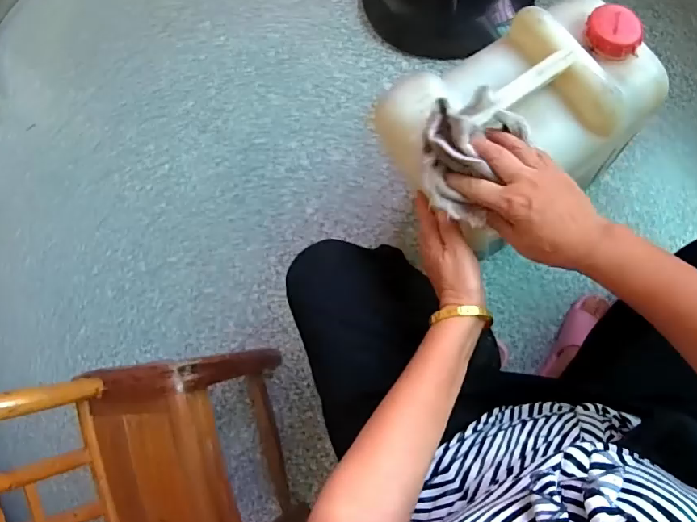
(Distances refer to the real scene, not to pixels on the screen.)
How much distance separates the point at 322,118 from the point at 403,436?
71.3 cm

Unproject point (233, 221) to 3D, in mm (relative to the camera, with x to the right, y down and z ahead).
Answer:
(-233, -80, 979)

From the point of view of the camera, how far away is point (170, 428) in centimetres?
65.4

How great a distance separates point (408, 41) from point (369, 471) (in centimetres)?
84.7

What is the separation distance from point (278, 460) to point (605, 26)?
0.85m

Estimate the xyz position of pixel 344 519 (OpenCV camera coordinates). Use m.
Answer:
(-0.008, 0.189, 0.329)

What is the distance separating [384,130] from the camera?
49.4 cm

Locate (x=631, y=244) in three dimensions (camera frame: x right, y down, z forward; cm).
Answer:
(21.9, -1.4, 34.1)

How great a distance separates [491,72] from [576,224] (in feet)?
0.71

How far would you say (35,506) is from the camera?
1.903 ft

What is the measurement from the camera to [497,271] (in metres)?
0.84

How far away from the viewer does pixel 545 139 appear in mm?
484

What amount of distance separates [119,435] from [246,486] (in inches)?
12.94

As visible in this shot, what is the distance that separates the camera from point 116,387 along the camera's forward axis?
67.7 centimetres

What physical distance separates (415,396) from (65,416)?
1.07 m

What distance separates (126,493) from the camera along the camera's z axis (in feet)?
2.22

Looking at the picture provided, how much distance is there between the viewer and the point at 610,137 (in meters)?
0.47

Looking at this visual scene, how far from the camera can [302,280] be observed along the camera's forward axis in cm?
53.5
